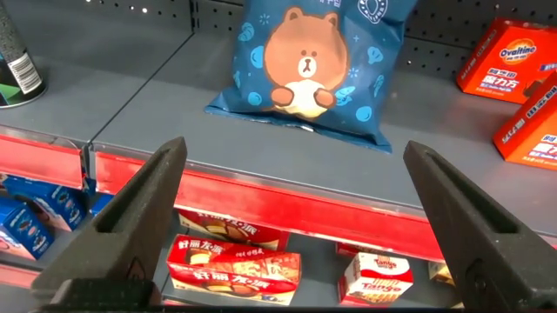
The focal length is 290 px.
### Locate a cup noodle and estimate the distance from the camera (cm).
I can't tell, because I don't see any cup noodle.

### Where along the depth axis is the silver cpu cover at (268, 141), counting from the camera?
I can't tell, because I don't see any silver cpu cover.

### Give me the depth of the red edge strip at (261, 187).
26.5 cm.

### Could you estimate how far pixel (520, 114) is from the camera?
32.6 cm.

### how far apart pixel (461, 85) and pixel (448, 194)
45.2 cm.

